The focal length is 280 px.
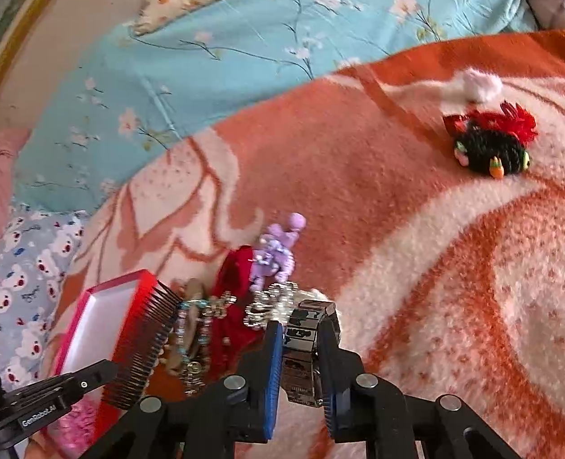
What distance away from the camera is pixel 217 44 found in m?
0.410

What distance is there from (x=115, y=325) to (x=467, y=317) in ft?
1.387

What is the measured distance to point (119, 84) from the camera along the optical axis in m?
0.428

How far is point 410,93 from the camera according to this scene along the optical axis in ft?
1.072

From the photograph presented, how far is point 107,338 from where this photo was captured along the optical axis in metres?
0.328

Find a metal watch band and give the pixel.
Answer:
[307,344]

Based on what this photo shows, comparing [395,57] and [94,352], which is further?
[395,57]

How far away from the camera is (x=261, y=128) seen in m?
0.435

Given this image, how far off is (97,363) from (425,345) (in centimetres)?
26.2

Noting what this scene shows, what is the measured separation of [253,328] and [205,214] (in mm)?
251

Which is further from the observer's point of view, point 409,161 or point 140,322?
point 140,322

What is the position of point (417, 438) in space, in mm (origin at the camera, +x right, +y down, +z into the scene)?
(39, 59, 56)

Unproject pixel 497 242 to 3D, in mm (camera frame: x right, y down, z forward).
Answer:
(146, 5, 148)

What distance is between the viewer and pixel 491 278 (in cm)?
13.7

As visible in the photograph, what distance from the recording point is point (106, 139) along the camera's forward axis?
0.500 m

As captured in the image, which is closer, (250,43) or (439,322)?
(439,322)

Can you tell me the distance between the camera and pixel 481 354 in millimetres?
111

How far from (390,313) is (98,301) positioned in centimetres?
47.8
